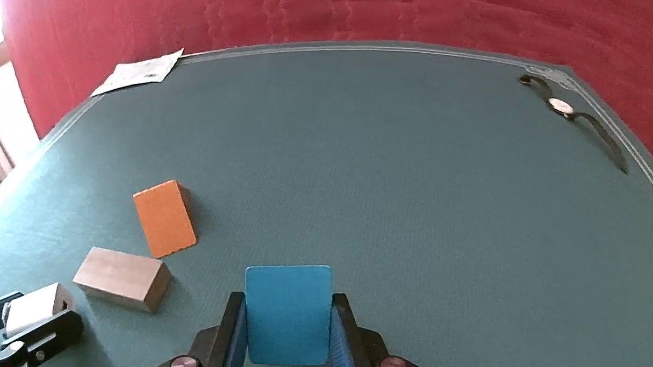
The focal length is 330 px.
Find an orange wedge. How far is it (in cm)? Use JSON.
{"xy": [165, 217], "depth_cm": 19.0}
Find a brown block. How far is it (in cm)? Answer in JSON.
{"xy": [121, 279], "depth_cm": 16.4}
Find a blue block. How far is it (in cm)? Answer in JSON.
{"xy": [288, 314], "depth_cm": 10.8}
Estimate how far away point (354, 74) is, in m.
0.337
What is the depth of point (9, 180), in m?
0.307
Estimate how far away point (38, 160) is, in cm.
32.4
